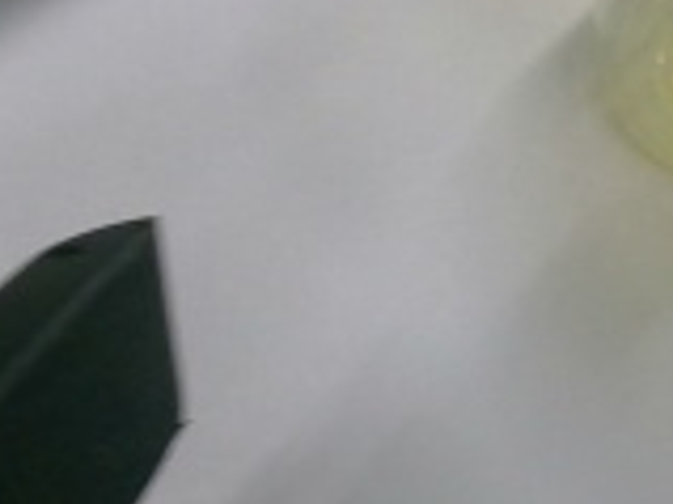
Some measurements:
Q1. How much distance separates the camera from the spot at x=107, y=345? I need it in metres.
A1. roughly 0.088 metres

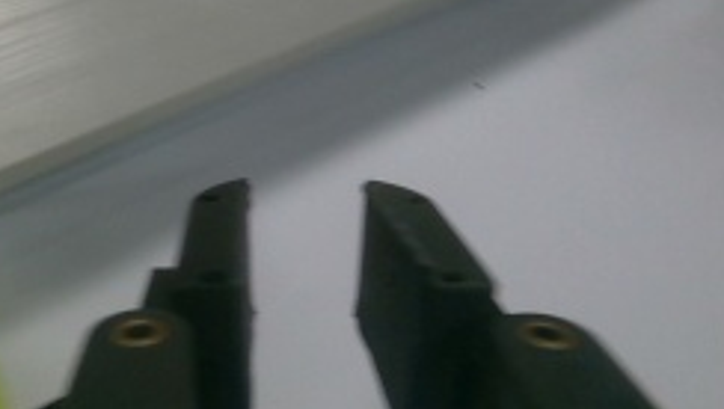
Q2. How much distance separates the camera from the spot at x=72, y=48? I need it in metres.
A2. roughly 0.226 metres

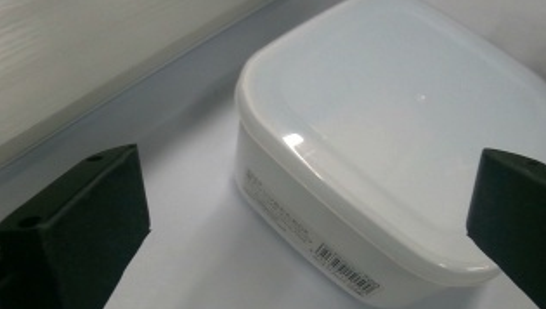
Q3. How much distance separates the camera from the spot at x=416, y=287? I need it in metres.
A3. roughly 0.124 metres

